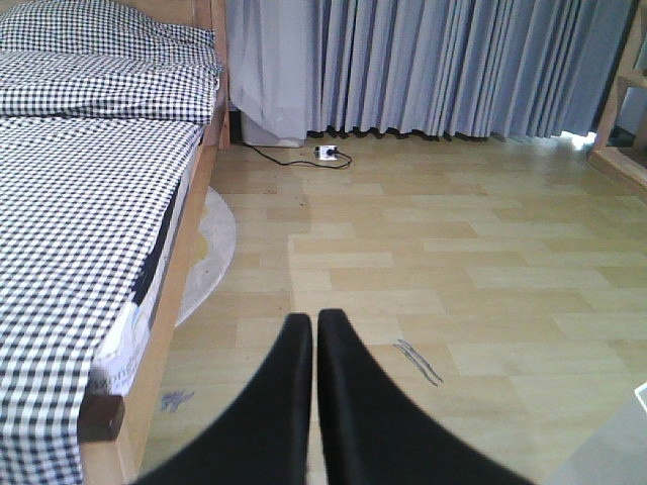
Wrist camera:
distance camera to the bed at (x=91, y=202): 1041mm
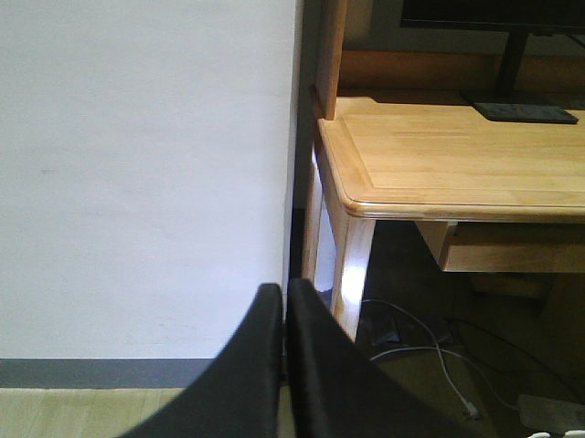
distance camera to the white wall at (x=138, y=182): 865mm
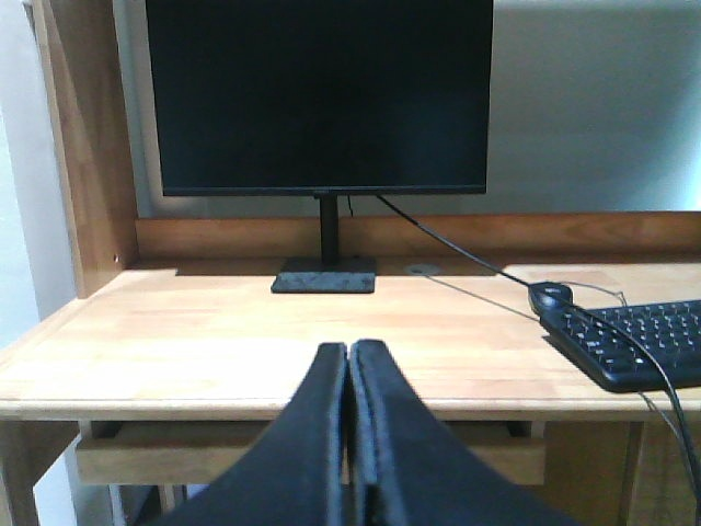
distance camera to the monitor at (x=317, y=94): 861mm
